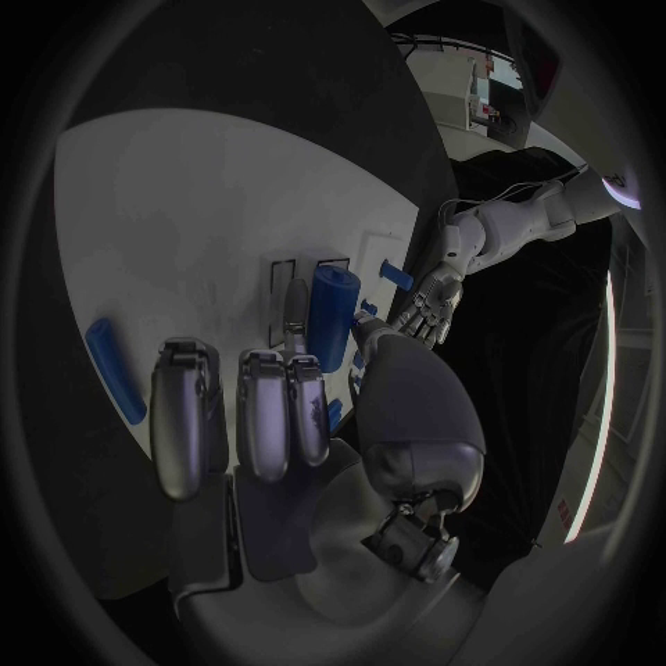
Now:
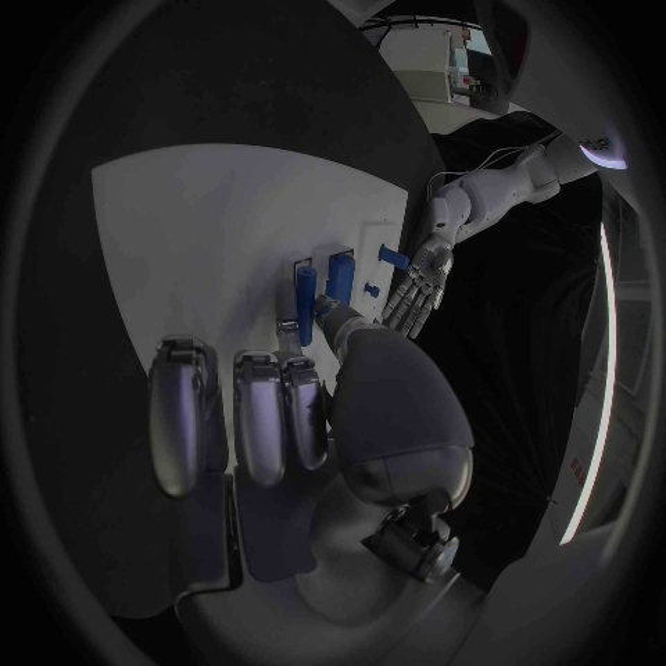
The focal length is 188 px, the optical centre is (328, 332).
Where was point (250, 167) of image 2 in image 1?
[229, 138]
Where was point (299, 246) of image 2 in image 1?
[283, 244]
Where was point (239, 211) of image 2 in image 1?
[209, 190]
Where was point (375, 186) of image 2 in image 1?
[383, 194]
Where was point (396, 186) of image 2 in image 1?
[406, 199]
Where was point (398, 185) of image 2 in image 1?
[409, 198]
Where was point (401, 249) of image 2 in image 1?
[406, 269]
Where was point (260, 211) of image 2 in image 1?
[236, 194]
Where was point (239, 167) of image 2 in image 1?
[214, 136]
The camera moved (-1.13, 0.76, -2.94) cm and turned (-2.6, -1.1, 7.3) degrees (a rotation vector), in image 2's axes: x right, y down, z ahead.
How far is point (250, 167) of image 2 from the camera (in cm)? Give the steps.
In image 1: (229, 138)
Lens distortion: too large to triangulate
Estimated depth ≈ 9.8 cm
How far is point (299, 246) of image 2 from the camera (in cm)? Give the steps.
In image 1: (283, 244)
Lens distortion: too large to triangulate
Estimated depth ≈ 15.8 cm
